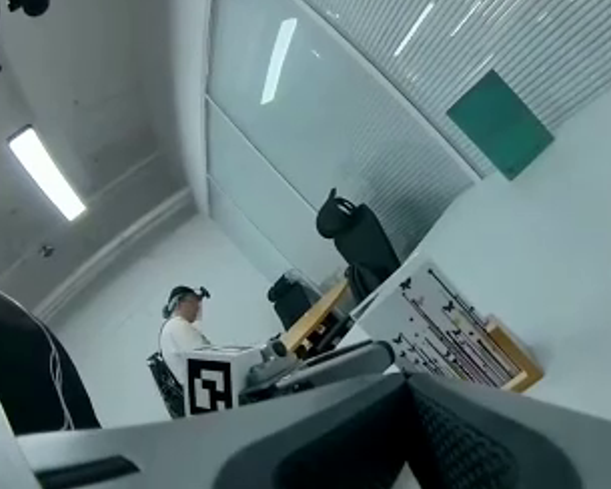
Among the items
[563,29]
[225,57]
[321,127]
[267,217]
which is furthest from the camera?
[267,217]

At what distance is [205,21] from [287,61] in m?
0.696

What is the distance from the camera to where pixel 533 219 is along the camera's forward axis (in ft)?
1.300

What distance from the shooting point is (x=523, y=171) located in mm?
623

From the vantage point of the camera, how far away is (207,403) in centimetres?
27.3

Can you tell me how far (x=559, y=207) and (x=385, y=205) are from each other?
3.975ft

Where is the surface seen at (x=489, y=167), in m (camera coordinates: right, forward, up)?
(0.655, 0.935, 0.287)

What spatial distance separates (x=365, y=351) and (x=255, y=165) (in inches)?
88.25

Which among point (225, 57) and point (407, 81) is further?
point (225, 57)

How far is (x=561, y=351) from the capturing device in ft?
0.595

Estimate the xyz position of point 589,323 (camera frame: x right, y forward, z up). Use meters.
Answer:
(0.225, 0.171, -0.072)

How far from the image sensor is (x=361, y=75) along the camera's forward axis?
112.4 centimetres

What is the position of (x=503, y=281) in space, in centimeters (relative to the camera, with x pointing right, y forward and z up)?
(26.6, 35.2, -5.6)

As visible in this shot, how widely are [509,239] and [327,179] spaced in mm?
1425

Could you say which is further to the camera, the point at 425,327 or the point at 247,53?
the point at 247,53

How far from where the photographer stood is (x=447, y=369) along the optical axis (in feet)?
0.749

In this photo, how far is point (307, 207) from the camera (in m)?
2.170

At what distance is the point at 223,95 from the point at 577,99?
2093 millimetres

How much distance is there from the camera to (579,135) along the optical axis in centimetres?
45.5

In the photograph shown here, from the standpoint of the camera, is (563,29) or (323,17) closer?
(563,29)

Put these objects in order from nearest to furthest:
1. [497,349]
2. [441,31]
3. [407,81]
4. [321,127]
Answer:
[497,349] < [441,31] < [407,81] < [321,127]

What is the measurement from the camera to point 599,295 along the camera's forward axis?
0.177m

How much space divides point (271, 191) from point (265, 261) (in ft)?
5.099
